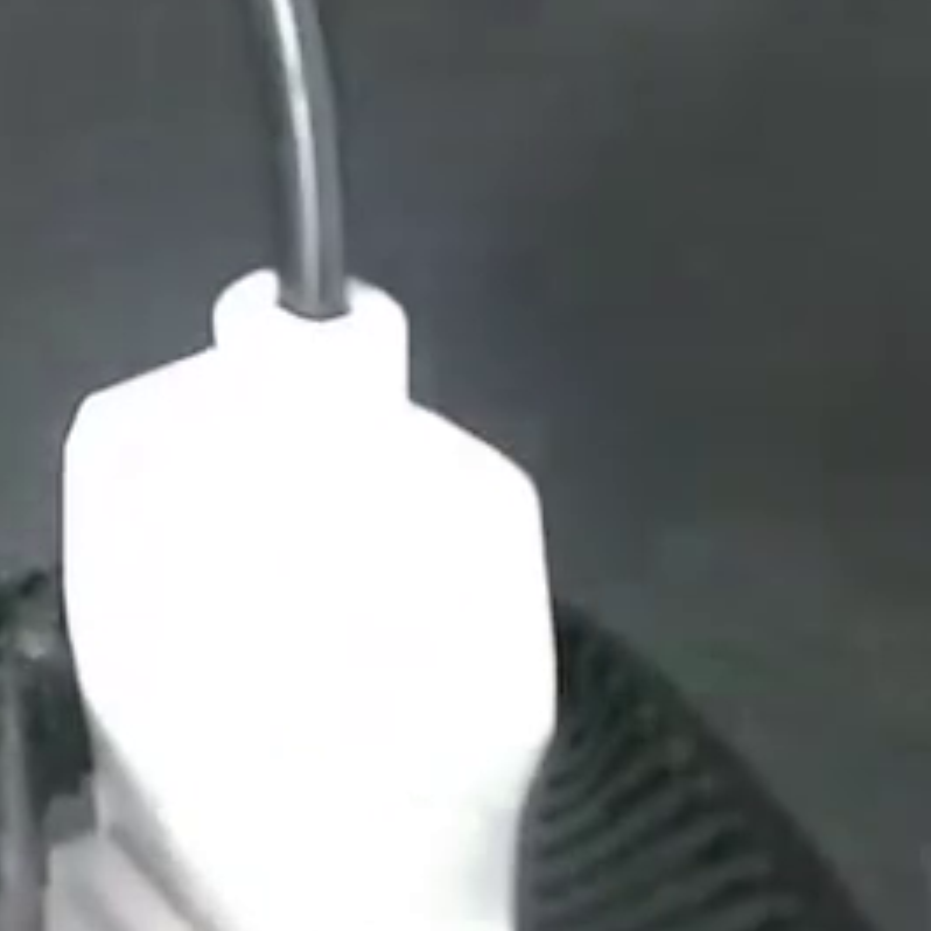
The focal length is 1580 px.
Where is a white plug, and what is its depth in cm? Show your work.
Location: (341, 782)
Edges: (99, 759), (551, 684)
Apparent size = sqrt((551 - 99)**2 + (759 - 684)**2) = 458 px
Physical size ~ 3.2 cm
Depth = focal length * physical size / apparent size = 1580 * 3.2 / 458 = 11.0 cm
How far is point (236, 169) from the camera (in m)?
0.15
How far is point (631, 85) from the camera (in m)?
0.15
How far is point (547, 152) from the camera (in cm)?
15.1
